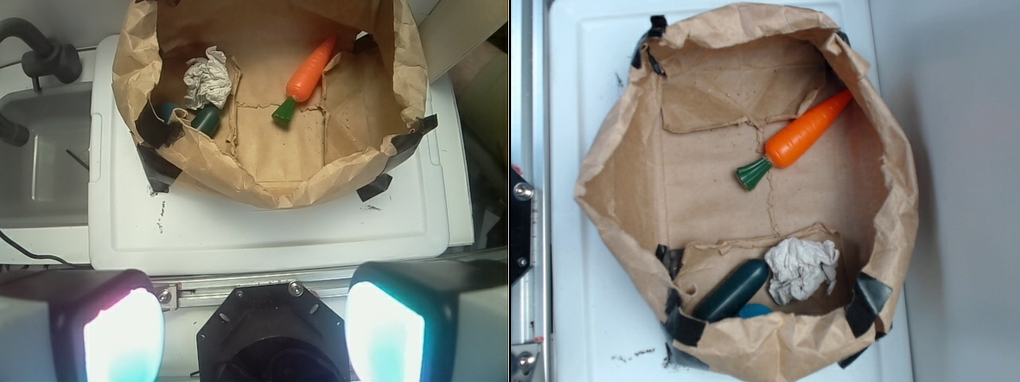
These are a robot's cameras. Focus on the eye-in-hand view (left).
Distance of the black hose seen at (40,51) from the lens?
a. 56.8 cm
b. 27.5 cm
b
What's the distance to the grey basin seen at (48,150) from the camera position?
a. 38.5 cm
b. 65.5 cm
a
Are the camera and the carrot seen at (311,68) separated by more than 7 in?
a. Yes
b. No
a
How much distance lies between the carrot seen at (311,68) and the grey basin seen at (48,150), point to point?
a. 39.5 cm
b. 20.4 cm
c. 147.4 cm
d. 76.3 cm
a
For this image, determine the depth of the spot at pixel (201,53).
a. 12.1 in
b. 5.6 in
a
